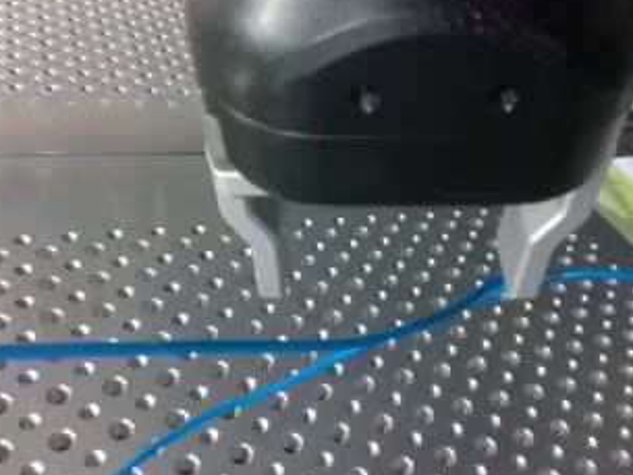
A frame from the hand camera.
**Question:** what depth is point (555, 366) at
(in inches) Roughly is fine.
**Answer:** Approximately 12 inches.

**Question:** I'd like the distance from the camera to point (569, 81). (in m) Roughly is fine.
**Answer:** Roughly 0.08 meters from the viewpoint.

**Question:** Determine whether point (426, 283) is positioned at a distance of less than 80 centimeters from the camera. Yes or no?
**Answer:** yes

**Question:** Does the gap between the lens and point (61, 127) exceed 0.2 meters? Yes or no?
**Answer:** yes

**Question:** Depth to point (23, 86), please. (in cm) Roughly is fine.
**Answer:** Depth: 40 centimeters.

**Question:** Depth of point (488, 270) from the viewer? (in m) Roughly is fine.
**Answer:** Its depth is about 0.35 meters.

